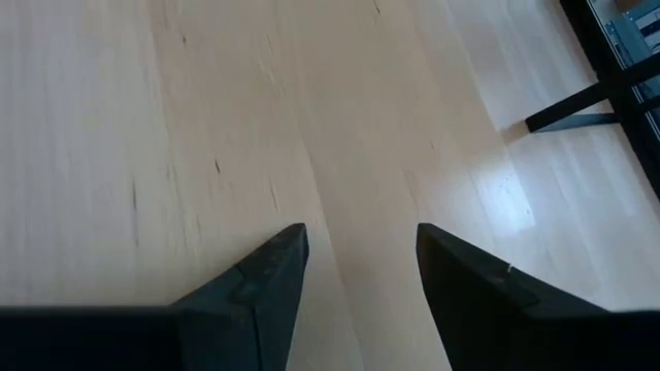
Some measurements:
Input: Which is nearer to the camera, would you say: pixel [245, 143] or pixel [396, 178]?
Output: pixel [245, 143]
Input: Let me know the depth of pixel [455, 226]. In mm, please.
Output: approx. 150 mm
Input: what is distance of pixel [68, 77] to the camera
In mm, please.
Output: approx. 90 mm
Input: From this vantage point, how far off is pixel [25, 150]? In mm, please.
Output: approx. 80 mm
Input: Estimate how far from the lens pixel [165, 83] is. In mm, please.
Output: approx. 103 mm
